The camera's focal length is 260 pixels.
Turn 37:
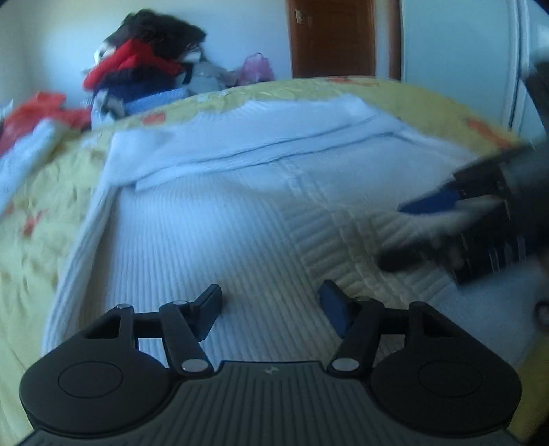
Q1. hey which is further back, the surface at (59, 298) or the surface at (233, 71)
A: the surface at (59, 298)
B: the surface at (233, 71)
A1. B

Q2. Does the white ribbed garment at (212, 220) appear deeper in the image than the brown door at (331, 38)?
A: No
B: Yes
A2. A

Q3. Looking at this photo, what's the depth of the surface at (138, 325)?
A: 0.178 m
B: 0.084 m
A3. B

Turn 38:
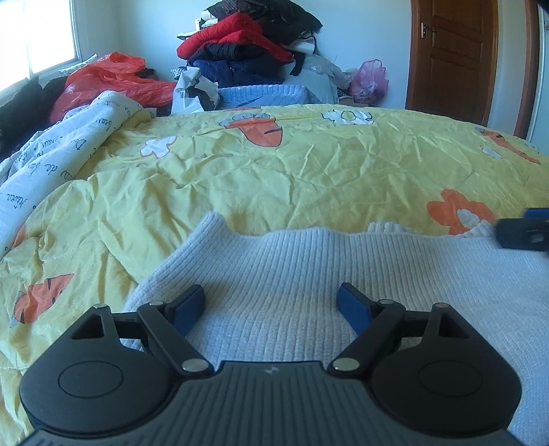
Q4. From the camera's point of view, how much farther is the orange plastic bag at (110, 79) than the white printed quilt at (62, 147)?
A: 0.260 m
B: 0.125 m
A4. A

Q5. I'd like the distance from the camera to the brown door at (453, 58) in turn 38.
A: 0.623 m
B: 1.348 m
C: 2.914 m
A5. B

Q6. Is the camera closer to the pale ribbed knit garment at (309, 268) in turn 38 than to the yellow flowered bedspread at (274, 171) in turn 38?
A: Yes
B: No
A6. A

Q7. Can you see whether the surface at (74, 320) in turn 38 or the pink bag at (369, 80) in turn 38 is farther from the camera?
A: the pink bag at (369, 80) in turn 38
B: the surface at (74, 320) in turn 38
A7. A

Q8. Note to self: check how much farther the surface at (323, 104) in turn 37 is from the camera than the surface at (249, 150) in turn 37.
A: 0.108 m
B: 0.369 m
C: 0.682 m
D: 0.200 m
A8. A

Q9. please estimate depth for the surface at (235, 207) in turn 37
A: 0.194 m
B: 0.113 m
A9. A

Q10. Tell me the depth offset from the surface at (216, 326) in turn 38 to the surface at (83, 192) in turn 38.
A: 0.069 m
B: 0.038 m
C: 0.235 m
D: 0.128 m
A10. D

